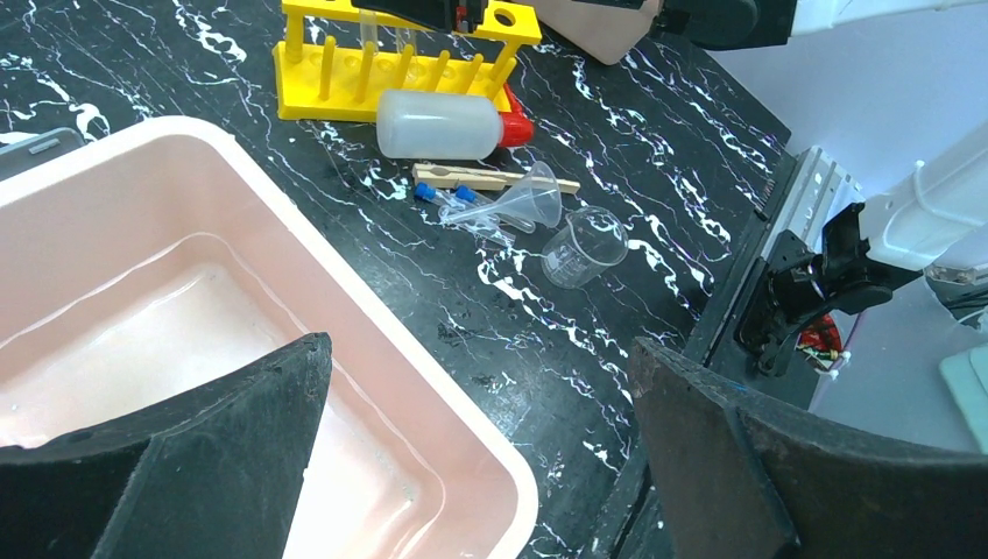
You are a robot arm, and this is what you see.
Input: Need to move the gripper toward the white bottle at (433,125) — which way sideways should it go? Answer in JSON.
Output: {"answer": "left"}
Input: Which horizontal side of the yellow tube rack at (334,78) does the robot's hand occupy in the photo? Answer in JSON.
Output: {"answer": "right"}
